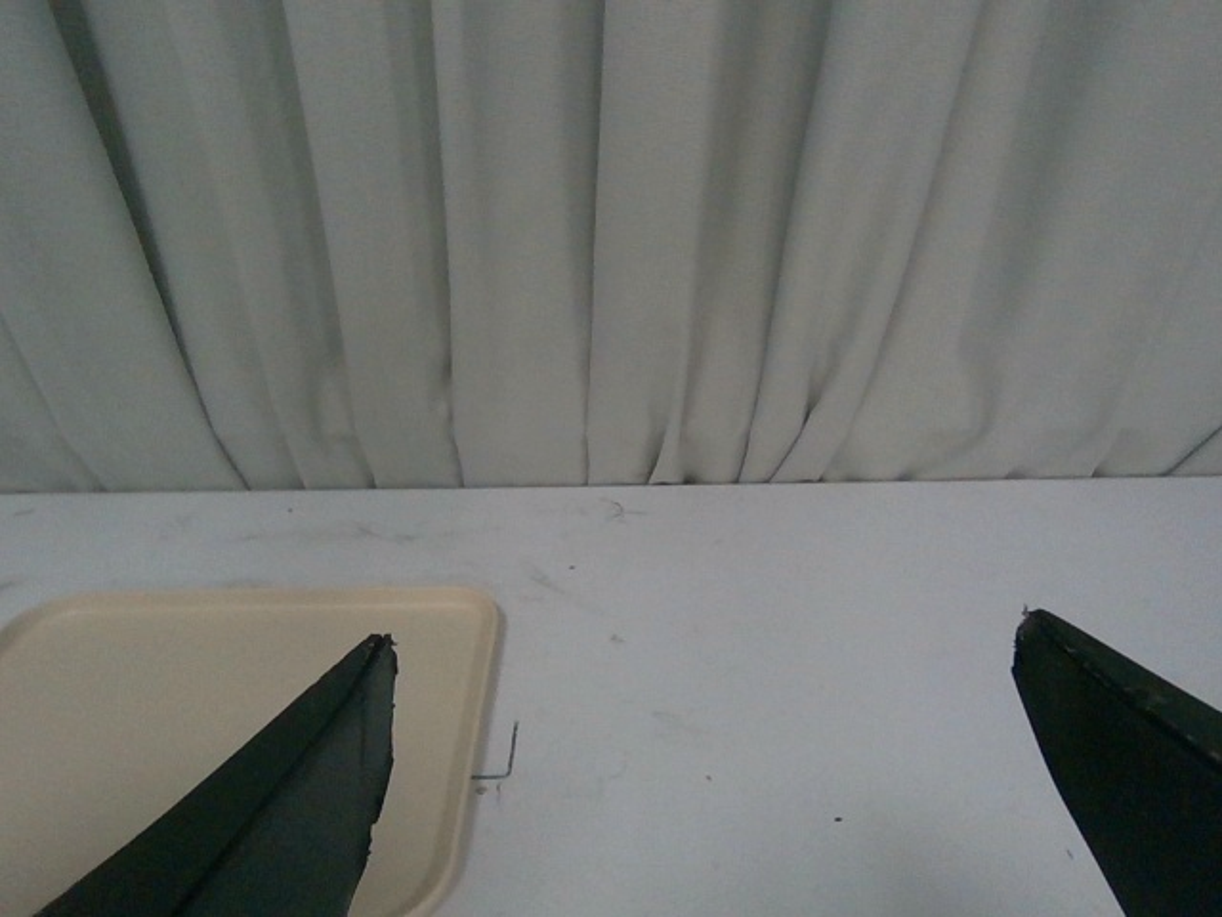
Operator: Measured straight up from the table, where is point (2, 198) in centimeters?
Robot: 24.7
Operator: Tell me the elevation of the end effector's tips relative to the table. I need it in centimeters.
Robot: 26.8
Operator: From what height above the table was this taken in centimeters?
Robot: 33.9
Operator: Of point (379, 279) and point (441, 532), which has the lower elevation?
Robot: point (441, 532)
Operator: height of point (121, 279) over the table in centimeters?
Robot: 19.1
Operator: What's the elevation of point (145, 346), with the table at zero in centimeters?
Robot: 14.0
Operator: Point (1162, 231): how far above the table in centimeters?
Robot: 21.9
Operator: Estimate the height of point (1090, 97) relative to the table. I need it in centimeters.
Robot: 29.9
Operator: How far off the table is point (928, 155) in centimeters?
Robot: 26.8
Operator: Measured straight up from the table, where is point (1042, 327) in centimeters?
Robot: 14.9
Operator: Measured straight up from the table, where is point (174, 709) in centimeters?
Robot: 0.0
